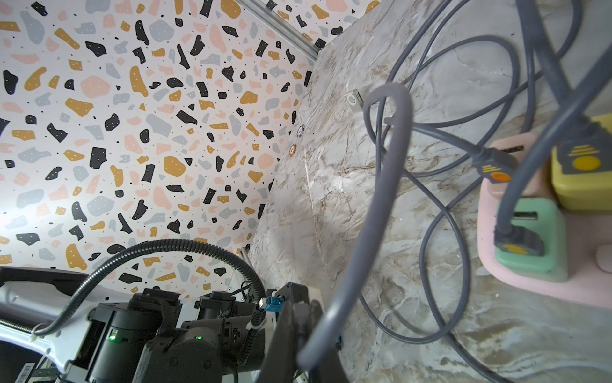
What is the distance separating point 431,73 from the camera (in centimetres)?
31.3

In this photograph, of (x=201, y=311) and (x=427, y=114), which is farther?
(x=201, y=311)

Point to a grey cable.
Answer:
(381, 185)

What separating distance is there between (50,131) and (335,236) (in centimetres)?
76.5

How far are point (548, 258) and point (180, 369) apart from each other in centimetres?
25.6

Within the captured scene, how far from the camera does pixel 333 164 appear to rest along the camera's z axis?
454mm

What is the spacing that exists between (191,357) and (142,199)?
2.072 feet

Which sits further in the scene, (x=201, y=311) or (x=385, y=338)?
(x=201, y=311)

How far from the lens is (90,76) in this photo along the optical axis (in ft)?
1.878

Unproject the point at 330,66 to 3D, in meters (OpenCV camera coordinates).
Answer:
(0.085, -0.333, 0.623)

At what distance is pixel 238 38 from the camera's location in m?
0.698

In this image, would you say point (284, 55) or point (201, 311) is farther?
point (284, 55)

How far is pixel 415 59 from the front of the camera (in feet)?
1.148

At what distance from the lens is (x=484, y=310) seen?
186 millimetres

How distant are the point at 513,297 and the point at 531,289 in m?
0.034

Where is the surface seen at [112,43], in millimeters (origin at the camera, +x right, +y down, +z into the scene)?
(-512, -368, 579)

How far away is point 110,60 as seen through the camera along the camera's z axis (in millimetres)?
583

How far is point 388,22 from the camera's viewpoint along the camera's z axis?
1.466 ft
